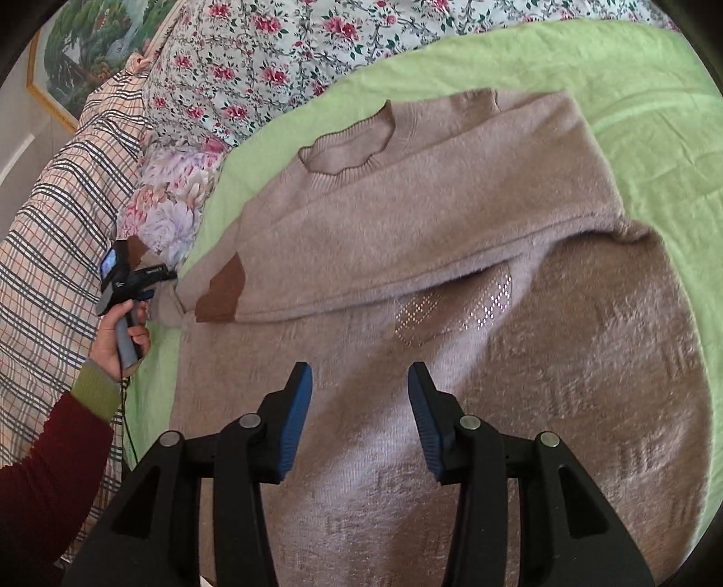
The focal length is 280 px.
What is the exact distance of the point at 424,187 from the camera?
207 mm

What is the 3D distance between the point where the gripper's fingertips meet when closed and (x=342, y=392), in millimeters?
43

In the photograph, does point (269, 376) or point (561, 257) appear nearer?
point (561, 257)

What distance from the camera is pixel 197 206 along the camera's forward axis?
53.9 cm

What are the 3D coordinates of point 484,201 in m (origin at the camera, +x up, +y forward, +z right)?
(0.067, 0.169, 0.086)

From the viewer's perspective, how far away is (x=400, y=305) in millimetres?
173

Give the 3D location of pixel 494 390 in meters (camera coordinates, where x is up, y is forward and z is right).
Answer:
(-0.044, 0.118, 0.065)

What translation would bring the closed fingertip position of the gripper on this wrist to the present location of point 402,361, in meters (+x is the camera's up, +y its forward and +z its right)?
(0.001, 0.023, 0.023)

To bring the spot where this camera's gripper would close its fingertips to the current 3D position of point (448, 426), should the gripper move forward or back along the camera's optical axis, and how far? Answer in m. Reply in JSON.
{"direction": "back", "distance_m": 0.054}

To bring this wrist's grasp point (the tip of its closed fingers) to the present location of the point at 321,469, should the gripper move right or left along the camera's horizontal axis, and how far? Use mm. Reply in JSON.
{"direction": "left", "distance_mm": 23}

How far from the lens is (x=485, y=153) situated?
0.605 ft

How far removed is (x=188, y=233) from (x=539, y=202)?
0.643 metres

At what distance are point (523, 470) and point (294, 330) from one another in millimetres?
184

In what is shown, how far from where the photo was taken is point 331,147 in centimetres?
30.5

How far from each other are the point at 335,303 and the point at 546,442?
0.163 meters

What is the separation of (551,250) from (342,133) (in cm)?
28.2

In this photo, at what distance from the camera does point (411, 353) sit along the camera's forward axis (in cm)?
15.1

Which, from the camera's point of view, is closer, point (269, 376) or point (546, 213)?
point (546, 213)

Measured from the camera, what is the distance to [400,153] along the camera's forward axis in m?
0.247

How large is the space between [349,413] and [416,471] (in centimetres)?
5.2

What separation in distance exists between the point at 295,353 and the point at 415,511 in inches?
5.43

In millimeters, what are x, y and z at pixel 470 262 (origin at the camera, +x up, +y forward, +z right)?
(20, 147, 63)

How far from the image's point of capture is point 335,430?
0.152 metres

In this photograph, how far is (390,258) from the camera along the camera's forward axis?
0.629 feet

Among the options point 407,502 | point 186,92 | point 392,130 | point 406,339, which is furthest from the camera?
point 186,92

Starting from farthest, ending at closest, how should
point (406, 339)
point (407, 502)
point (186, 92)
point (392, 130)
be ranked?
point (186, 92), point (392, 130), point (406, 339), point (407, 502)

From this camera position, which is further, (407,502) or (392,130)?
(392,130)
